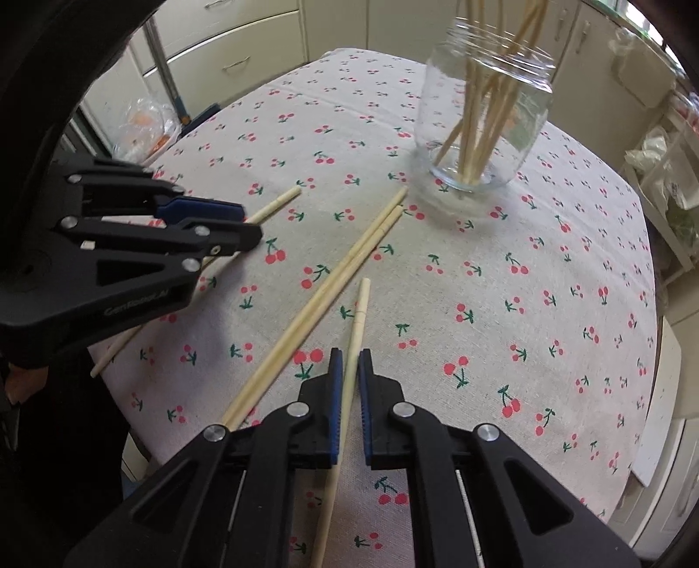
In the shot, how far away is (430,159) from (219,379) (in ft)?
0.668

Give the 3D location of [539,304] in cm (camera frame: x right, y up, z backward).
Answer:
(12.0, -0.8, -14.1)

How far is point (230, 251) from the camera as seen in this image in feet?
0.425

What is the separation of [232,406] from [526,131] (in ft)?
0.762

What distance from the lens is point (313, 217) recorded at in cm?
16.4

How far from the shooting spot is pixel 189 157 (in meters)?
0.191

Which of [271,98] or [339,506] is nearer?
[339,506]

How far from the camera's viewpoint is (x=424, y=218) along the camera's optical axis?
0.541 ft

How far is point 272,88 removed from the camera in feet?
0.783

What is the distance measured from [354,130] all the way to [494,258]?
0.510 ft

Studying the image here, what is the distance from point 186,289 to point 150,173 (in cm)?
8.3

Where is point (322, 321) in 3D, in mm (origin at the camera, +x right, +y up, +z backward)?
(-15, -15, -138)

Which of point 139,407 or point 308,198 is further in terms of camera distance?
point 308,198

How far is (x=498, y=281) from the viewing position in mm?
148

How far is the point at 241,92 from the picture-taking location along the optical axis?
89.9cm

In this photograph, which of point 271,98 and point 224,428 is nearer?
point 224,428

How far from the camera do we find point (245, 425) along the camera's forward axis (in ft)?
0.375

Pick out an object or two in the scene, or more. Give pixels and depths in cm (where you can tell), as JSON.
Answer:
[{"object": "jar", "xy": [481, 118], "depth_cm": 12.9}, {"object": "white rack", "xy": [664, 162]}]
